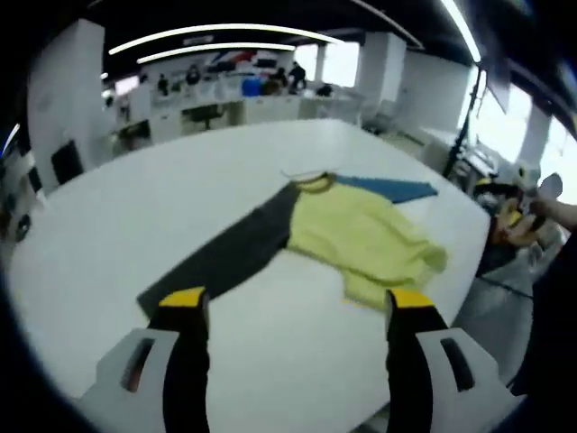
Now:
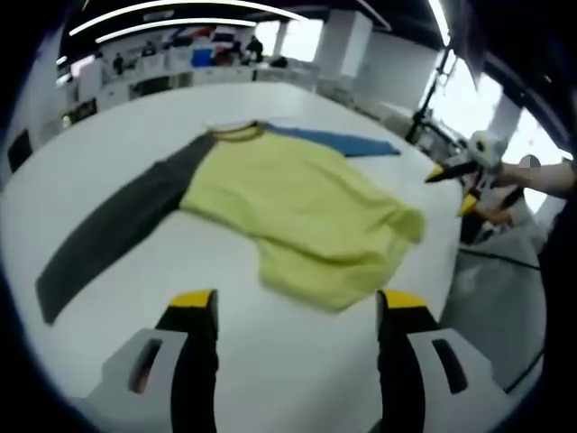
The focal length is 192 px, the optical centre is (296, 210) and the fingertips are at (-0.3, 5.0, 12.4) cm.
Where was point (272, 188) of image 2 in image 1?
[346, 234]
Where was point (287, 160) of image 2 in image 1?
[353, 209]
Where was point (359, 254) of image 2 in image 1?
[401, 279]
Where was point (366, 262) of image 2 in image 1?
[405, 284]
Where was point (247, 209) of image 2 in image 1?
[331, 248]
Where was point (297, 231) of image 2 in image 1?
[364, 264]
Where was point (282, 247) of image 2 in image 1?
[357, 274]
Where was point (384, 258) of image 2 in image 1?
[417, 282]
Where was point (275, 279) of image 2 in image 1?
[354, 296]
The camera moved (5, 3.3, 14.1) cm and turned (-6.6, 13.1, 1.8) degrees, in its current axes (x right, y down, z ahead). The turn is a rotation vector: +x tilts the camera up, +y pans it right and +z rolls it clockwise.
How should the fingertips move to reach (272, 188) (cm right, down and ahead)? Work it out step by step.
Same point in image 1: (346, 234)
Lens distortion: too large to triangulate
Estimated depth ~ 27.7 cm
Right of the camera = (x - centre x) * depth / focal length = (272 - 296) * 27.7 / 192 = -3.5 cm
Down from the camera = (y - centre y) * depth / focal length = (188 - 210) * 27.7 / 192 = -3.2 cm
Offset = (right, down, depth) - fingertips = (-3.5, -3.2, 27.7) - (-0.3, 5.0, 12.4) = (-3.2, -8.2, 15.3) cm
Is that point where the fingertips would close? no
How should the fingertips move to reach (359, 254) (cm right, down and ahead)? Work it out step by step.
Same point in image 1: (401, 279)
Lens distortion: too large to triangulate
Estimated depth ~ 20.6 cm
Right of the camera ~ 7.2 cm
Down from the camera ~ 5.0 cm
Offset = (right, down, depth) - fingertips = (7.2, 5.0, 20.6) - (-0.3, 5.0, 12.4) = (7.5, 0.0, 8.2) cm
Is that point where the fingertips would close? no
